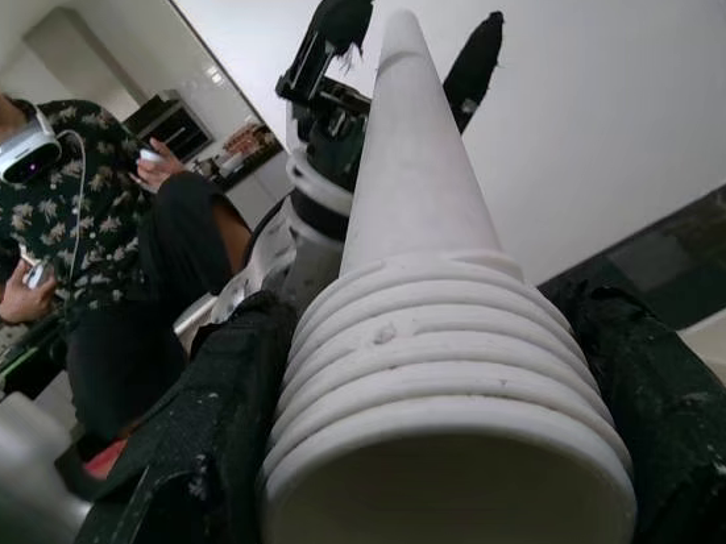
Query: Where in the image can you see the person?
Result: (52, 220)
